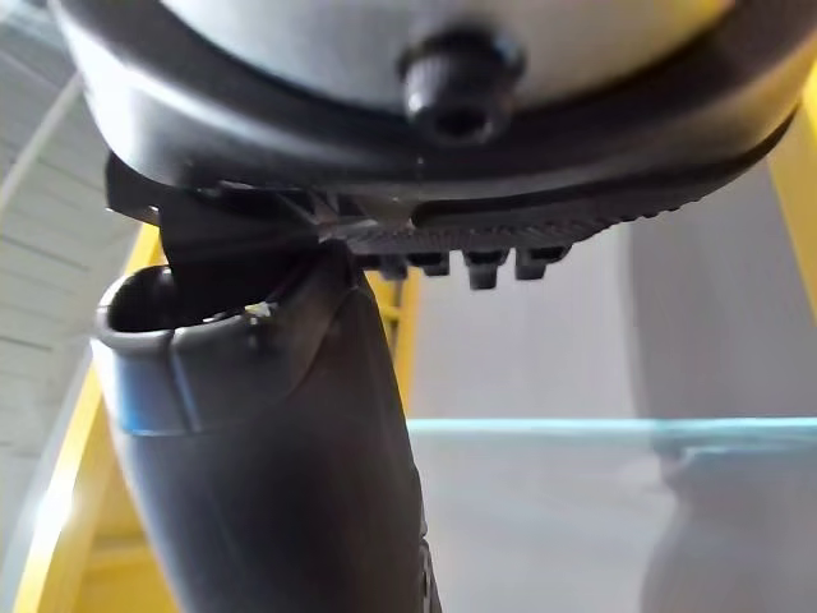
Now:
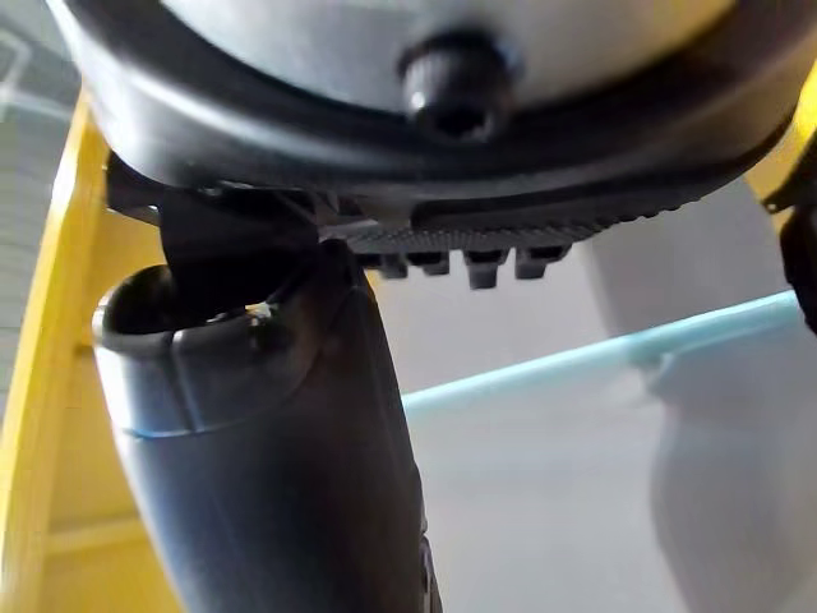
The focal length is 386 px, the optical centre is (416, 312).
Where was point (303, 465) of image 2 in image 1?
on the gripper
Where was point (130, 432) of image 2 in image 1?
on the gripper
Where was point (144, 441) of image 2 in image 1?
on the gripper
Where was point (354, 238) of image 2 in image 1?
on the gripper
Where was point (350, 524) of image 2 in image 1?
on the gripper
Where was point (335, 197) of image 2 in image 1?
on the gripper
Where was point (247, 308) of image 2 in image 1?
on the gripper
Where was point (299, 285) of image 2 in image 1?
on the gripper
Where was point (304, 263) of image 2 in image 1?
on the gripper
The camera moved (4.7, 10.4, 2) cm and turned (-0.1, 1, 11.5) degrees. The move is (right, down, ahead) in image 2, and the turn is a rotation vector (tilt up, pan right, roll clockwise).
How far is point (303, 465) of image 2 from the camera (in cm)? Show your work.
Match in image 1: it moves with the camera, so can't triangulate
Depth by eye ≈ 6.3 cm
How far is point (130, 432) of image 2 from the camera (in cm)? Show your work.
Match in image 1: it moves with the camera, so can't triangulate
Depth by eye ≈ 5.9 cm
